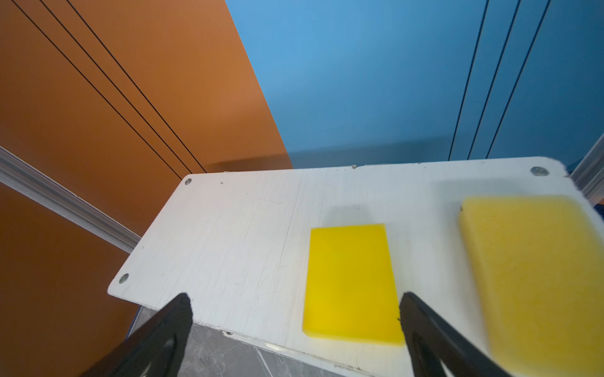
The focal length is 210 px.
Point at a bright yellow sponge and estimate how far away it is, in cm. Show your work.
Pixel: (351, 280)
Endpoints: (306, 278), (395, 285)
Span in the image = √((395 − 306)² + (285 − 278)²) = 89 px
Actual span ≈ 7.0 cm
Depth = focal length × actual span ÷ span in the image = 210 × 7.0 ÷ 89 = 16.5 cm
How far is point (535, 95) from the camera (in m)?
0.350
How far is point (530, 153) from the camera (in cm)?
42.9
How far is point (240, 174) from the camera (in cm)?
35.2
